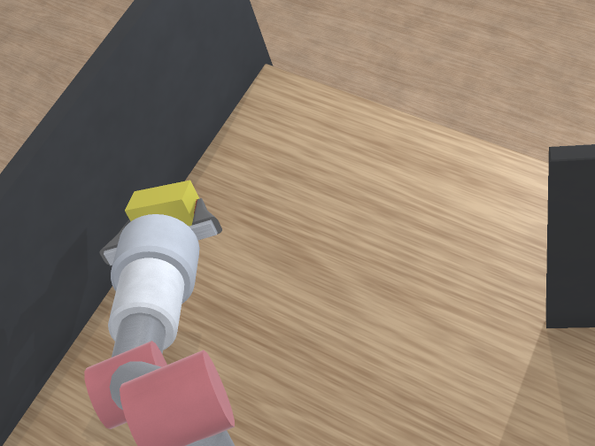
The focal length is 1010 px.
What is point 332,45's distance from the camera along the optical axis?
240.6cm

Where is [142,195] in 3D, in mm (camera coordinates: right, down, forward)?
(-166, -30, 1085)

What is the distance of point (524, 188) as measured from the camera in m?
1.158

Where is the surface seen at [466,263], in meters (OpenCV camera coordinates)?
(0.187, 0.045, 1.126)

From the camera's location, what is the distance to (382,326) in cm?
110.8

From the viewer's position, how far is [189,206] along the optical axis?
3.479ft

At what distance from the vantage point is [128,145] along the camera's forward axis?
1.130 m

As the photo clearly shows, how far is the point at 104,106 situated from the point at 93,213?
126 mm

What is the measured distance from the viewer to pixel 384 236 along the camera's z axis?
1.163m

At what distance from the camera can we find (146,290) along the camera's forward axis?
0.928 metres

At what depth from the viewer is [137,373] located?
2.517 feet

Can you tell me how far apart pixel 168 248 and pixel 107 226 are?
20.3cm

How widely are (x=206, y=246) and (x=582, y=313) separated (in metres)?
0.440

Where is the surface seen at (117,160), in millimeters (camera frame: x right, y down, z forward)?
(-199, -69, 1122)

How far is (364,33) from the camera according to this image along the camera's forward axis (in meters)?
2.405
